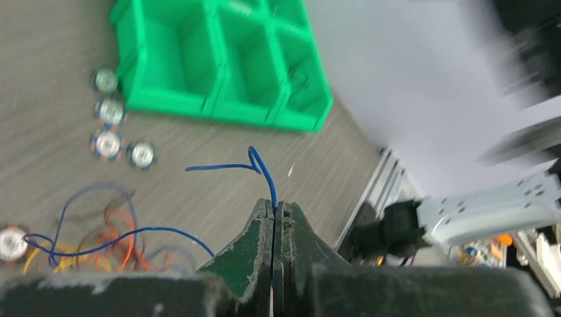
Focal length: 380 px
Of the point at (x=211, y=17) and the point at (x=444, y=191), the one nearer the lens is the point at (x=211, y=17).
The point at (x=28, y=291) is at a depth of 32mm.
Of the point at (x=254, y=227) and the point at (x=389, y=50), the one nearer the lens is the point at (x=254, y=227).
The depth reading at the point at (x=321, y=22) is 862mm.
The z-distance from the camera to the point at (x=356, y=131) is 878mm.
